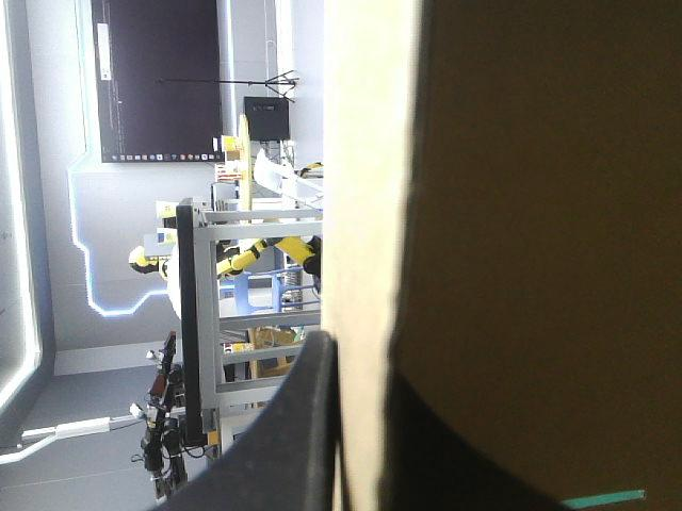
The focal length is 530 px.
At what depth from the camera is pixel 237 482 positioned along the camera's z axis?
0.211 feet

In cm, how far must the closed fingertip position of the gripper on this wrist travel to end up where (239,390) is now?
175.6

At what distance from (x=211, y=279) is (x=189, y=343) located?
0.213 metres

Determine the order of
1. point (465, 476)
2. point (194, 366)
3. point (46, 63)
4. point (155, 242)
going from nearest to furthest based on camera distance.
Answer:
point (465, 476) < point (194, 366) < point (155, 242) < point (46, 63)

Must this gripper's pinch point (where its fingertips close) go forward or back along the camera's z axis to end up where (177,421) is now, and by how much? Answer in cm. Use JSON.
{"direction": "forward", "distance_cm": 172.0}

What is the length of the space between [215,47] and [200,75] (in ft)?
0.935

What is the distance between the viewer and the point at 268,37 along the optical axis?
4.870 meters

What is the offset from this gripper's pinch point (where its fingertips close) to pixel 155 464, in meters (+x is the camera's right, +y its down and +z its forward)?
(-0.617, 0.768, 1.682)

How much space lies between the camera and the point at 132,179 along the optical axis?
197.13 inches

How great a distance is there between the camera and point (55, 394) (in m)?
4.888

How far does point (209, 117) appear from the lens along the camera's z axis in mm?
4959

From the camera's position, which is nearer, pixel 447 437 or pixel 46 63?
pixel 447 437

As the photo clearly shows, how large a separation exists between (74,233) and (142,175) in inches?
33.78

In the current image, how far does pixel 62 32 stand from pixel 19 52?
0.394 m

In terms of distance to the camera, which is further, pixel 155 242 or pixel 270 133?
pixel 270 133

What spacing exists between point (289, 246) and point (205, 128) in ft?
7.284

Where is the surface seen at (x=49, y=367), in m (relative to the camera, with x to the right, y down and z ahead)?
(-2.749, 1.330, 5.100)

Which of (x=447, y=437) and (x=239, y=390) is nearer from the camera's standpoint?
(x=447, y=437)

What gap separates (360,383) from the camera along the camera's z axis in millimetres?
92

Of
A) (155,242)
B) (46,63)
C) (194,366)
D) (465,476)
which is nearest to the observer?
(465,476)

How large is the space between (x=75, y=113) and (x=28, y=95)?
1.282ft

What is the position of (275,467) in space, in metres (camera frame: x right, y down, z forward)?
(-0.008, 0.030, 0.067)

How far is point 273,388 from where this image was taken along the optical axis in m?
1.774

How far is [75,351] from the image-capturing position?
5289 millimetres

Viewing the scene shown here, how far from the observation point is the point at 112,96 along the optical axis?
15.780ft

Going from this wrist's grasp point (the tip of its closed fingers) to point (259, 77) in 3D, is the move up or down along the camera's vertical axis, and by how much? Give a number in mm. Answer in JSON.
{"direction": "up", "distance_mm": 1461}

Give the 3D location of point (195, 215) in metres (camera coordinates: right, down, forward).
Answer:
(-0.431, -0.042, 1.612)
